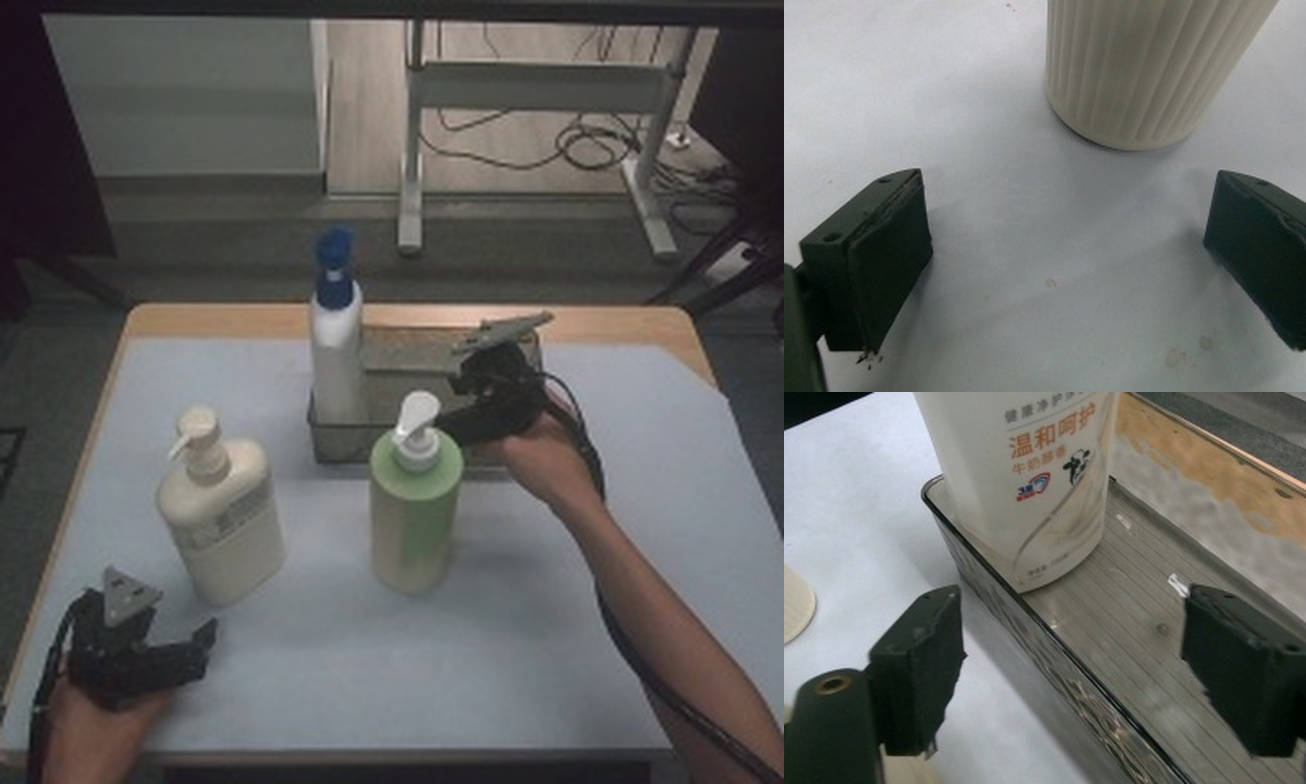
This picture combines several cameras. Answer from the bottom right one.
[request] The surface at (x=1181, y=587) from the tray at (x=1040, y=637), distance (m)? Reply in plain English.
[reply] approx 0.127m
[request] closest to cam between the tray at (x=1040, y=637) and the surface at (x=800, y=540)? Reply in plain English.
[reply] That's the tray at (x=1040, y=637).
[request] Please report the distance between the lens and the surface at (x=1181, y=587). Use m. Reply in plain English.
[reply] Looks like 0.240m.
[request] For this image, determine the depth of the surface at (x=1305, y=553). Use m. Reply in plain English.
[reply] Roughly 0.198m.
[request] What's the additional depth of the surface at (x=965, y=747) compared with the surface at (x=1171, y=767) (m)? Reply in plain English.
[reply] The surface at (x=965, y=747) sits 0.079m further back.
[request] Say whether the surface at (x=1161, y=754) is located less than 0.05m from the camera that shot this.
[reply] Nope
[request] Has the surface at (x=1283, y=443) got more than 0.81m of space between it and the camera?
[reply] Yep
